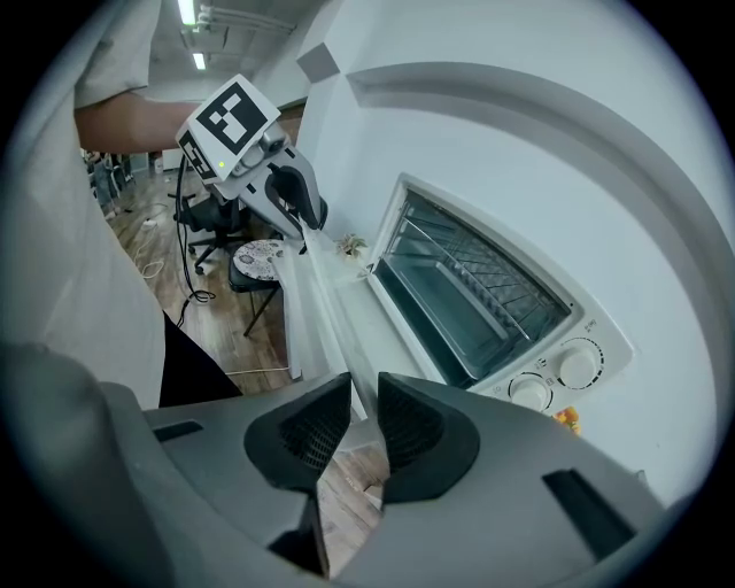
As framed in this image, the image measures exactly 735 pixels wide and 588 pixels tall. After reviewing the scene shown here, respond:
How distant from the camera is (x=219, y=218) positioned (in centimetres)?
99.2

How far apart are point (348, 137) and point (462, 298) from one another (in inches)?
43.41

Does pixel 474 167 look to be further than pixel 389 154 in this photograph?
No

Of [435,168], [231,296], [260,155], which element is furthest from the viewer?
[231,296]

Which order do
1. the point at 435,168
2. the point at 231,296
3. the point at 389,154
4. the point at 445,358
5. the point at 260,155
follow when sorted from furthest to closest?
the point at 231,296
the point at 389,154
the point at 435,168
the point at 445,358
the point at 260,155

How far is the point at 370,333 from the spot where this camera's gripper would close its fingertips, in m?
0.23

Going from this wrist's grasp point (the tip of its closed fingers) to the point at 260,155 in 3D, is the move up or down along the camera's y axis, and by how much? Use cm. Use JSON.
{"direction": "up", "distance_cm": 19.4}

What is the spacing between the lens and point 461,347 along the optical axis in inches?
10.22

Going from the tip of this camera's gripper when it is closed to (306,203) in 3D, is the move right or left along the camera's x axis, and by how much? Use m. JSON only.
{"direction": "left", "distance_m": 0.074}

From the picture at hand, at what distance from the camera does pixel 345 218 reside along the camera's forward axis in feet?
3.55

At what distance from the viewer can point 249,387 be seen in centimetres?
76.9

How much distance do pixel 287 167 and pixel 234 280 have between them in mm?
798

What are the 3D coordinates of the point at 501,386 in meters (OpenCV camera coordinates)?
(0.166, 0.117, 0.165)

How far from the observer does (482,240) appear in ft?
0.79

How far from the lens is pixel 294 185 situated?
0.20 m

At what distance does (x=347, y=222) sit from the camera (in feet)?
3.53

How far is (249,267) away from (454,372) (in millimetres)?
977

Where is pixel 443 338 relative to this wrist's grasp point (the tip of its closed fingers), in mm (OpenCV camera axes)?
(132, 23, 153)

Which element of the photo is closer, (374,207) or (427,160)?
(427,160)

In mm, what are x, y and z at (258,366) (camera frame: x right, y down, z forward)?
(-615, 439, 862)

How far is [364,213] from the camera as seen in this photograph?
0.95 meters

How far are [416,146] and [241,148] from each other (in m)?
0.79

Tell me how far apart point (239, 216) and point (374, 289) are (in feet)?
4.48

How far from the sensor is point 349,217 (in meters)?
1.05

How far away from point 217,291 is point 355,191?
4.118 ft

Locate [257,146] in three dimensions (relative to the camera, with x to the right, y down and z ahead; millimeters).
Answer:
(-110, -148, 129)
